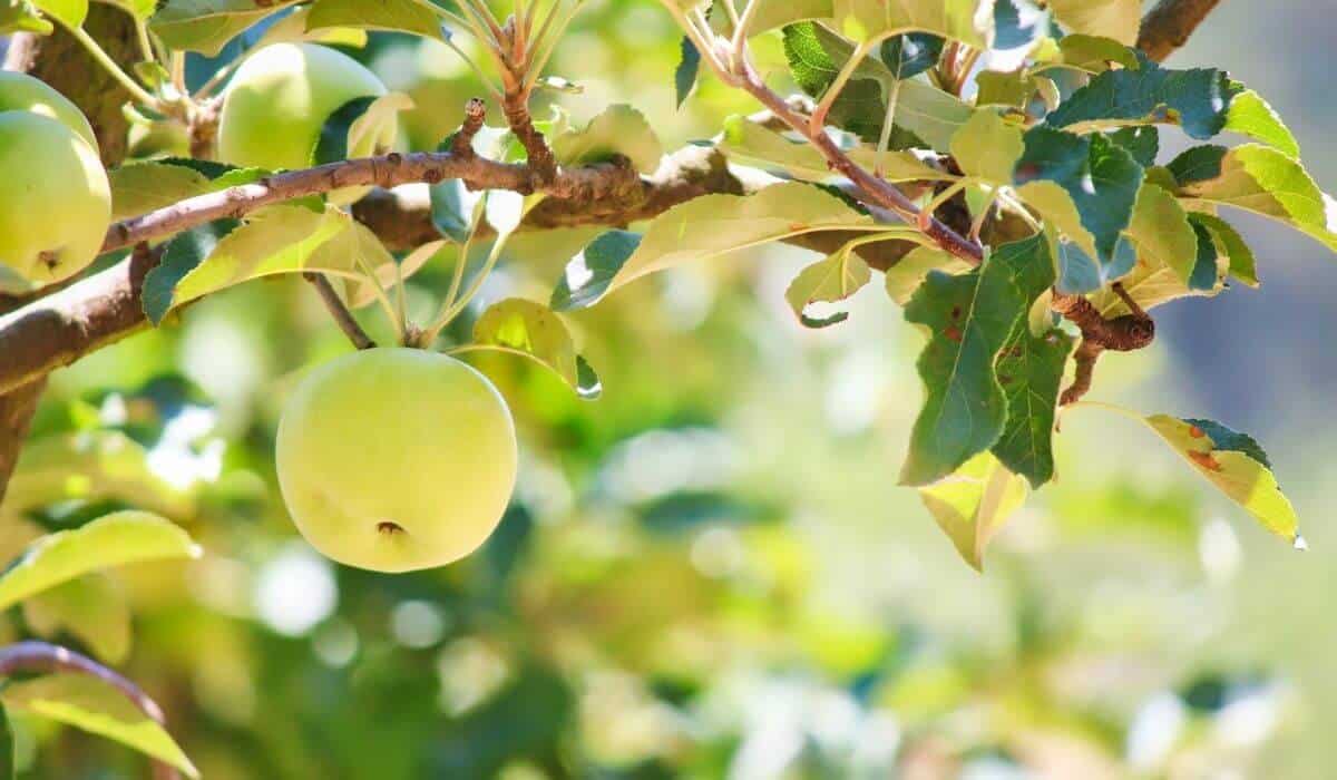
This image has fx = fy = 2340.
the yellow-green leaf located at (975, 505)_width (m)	0.030
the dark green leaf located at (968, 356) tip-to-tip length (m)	0.066
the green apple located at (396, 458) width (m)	0.069
